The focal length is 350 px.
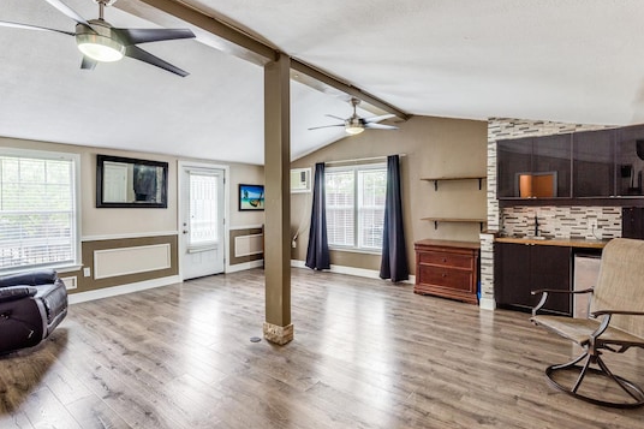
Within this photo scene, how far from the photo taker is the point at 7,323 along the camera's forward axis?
2925 mm

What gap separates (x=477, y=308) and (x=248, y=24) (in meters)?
4.18

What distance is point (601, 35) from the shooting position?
6.08 feet

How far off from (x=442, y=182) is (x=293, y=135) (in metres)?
2.53

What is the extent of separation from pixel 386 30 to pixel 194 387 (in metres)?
2.84

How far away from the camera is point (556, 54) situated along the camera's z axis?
86.0 inches

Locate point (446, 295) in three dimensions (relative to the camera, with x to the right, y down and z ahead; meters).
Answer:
(1.72, 1.12, 4.95)

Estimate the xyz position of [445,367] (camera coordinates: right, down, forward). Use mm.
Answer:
(997, 1241, 2911)

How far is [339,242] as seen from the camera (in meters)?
6.68

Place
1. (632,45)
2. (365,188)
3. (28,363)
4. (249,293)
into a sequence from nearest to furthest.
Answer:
(632,45), (28,363), (249,293), (365,188)

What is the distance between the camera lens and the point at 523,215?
4829 mm

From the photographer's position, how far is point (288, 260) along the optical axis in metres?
3.33

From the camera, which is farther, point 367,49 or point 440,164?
point 440,164

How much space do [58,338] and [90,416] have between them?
1.69 metres

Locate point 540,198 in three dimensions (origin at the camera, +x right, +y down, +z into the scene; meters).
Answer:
(2.74, -0.21, 4.51)

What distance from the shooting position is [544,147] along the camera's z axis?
14.7ft

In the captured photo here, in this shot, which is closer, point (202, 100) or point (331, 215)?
point (202, 100)

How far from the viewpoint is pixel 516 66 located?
2513 mm

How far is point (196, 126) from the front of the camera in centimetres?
473

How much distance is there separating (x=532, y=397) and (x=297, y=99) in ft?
12.8

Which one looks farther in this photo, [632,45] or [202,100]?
[202,100]

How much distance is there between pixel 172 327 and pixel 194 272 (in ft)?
7.96

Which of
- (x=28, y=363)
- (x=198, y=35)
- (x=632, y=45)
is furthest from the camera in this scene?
(x=28, y=363)
